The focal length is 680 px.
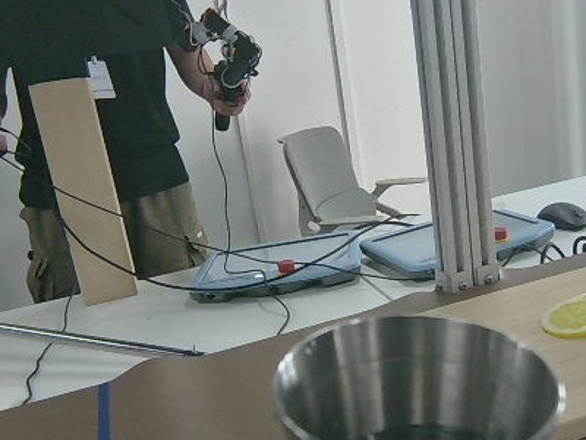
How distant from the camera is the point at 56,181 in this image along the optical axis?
1210 mm

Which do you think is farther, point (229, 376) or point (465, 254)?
point (465, 254)

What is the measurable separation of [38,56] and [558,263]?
2.907 ft

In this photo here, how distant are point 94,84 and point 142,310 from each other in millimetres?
652

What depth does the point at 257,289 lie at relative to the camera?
3.736ft

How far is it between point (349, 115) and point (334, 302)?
5.694ft

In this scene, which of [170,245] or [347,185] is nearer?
[170,245]

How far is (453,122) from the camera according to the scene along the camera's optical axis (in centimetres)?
69.1

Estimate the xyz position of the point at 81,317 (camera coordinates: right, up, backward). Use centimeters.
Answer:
(-36.2, -16.8, -120.7)

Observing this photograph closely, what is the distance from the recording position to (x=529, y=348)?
21.8 cm

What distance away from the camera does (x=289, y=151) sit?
7.187 feet

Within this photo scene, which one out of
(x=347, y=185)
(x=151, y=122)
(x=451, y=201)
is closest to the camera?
(x=451, y=201)

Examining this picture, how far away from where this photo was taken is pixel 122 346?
3.130 feet

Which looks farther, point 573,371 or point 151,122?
point 151,122

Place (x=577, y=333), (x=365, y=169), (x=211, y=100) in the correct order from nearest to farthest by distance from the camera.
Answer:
(x=577, y=333) → (x=211, y=100) → (x=365, y=169)

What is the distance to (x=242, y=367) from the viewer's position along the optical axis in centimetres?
65.8

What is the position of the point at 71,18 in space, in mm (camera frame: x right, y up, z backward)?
(-363, 331, -1169)

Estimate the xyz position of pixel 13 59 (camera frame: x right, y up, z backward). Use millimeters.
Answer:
(-451, 261, -1163)

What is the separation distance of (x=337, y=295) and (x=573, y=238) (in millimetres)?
439

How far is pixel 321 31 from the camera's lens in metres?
2.617

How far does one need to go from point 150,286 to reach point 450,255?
2.417 feet

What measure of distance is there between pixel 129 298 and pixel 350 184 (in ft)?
4.363

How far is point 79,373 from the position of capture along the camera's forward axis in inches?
38.28
